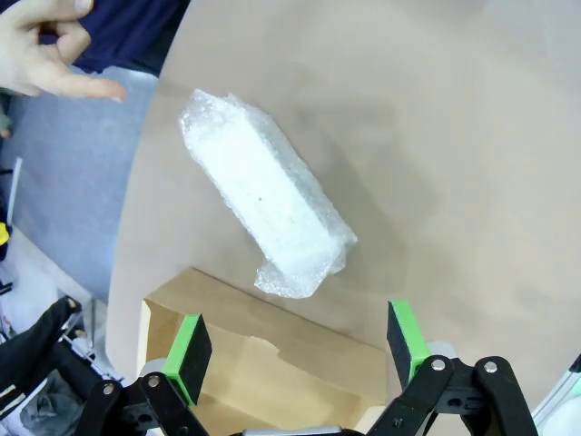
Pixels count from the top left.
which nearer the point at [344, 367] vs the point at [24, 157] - The point at [344, 367].
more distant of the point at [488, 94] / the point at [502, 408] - The point at [488, 94].
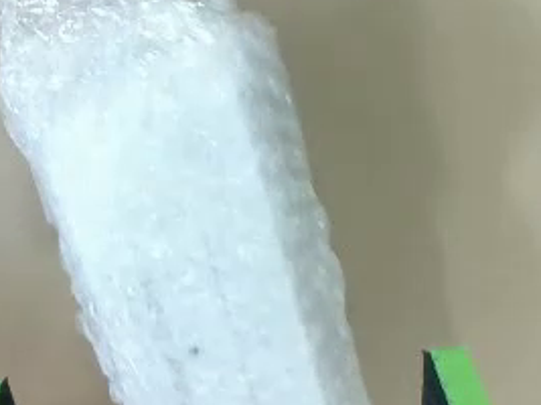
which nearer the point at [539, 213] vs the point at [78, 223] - The point at [78, 223].
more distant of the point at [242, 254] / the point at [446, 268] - The point at [446, 268].
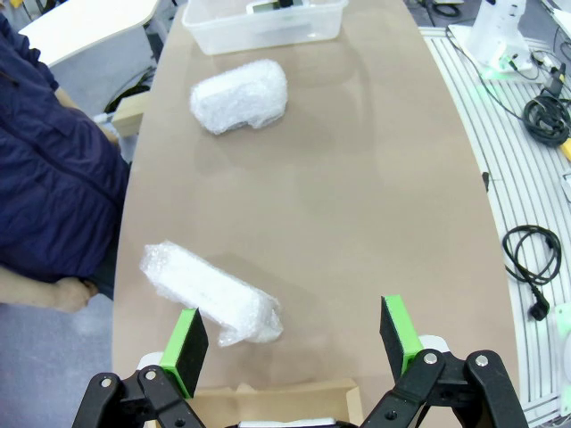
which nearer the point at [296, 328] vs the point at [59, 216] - The point at [296, 328].
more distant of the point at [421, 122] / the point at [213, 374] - The point at [421, 122].
